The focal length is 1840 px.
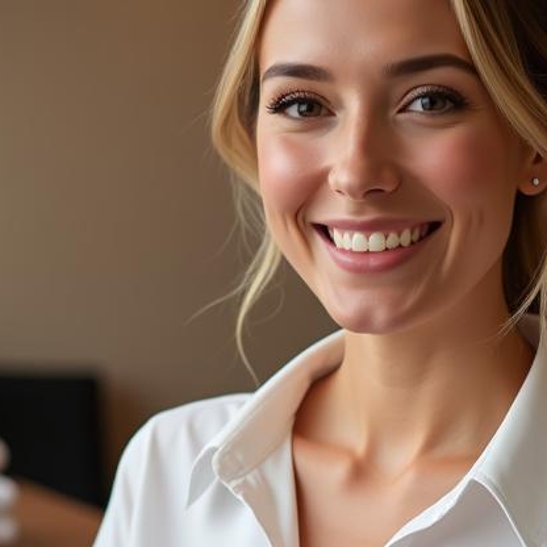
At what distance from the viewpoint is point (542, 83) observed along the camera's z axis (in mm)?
1501

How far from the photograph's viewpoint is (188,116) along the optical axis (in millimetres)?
4682

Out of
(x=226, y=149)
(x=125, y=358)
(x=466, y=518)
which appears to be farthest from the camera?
(x=125, y=358)

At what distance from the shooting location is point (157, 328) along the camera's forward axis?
4.68 meters

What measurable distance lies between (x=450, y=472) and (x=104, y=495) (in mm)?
3193

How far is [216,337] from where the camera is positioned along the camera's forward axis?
4.73m

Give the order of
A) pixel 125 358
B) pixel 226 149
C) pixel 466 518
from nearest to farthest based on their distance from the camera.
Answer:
1. pixel 466 518
2. pixel 226 149
3. pixel 125 358

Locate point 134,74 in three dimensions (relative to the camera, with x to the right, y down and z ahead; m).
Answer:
(-0.35, -0.50, 4.64)

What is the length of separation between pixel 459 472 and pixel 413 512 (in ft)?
0.16

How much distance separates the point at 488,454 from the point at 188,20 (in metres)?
3.41

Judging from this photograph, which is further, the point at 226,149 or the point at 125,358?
the point at 125,358

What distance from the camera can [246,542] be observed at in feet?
4.92

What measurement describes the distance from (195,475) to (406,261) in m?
0.27

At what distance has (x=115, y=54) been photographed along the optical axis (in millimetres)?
4625

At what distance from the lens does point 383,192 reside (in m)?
1.42

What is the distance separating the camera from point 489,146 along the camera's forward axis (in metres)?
1.43

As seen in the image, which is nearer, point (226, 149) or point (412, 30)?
point (412, 30)

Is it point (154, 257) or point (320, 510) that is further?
point (154, 257)

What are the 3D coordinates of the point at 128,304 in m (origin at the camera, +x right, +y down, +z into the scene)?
(-0.37, 0.08, 4.66)

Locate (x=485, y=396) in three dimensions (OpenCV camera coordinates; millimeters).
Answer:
(171, 99, 1495)

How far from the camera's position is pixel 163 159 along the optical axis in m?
4.67

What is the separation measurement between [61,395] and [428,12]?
10.4ft

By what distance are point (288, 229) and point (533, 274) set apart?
230 millimetres
